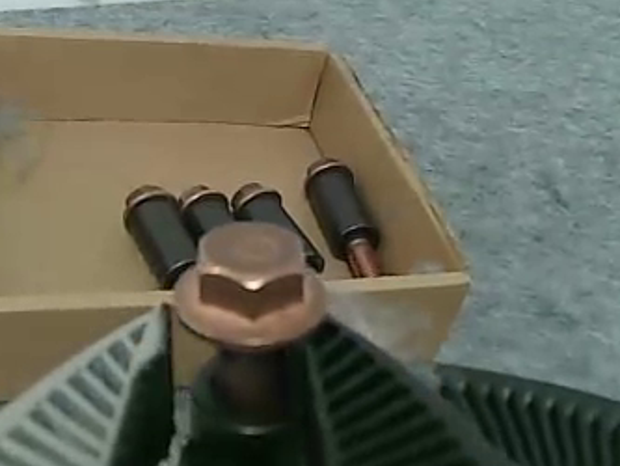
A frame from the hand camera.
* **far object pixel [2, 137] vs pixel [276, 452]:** pixel [2, 137]
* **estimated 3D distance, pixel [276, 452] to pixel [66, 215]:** 20.8 centimetres
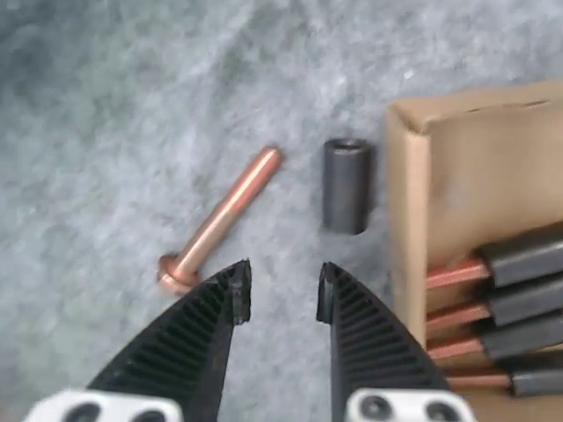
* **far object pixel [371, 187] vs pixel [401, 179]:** pixel [371, 187]
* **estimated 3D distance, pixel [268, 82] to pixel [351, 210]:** 5.5 centimetres
